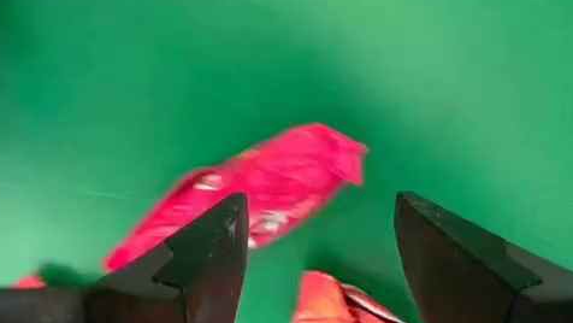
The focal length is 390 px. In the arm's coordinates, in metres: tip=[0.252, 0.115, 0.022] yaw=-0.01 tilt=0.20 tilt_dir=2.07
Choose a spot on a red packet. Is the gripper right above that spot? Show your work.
Red packet: pixel (264, 189)
Spot straight below the gripper: (326, 196)
Offset right in the image ~ -0.019 m
Offset up in the image ~ 0.002 m
Image right, in the arm's axes = (cos(yaw), sin(yaw)) = (cos(-0.01), sin(-0.01)) = (1.000, -0.010)
Image up, in the arm's axes = (-sin(yaw), cos(yaw)) = (0.010, 1.000)
Move = offset right * image right + offset up * image up = -0.019 * (1.000, -0.010) + 0.002 * (0.010, 1.000) = (-0.019, 0.002) m
Goal = tip + move = (0.252, 0.115) + (-0.019, 0.002) = (0.233, 0.117) m
Distance to move = sqrt((-0.019)**2 + 0.002**2) = 0.019 m
Lined up (within 0.02 m)? 0.019 < 0.02, so yes
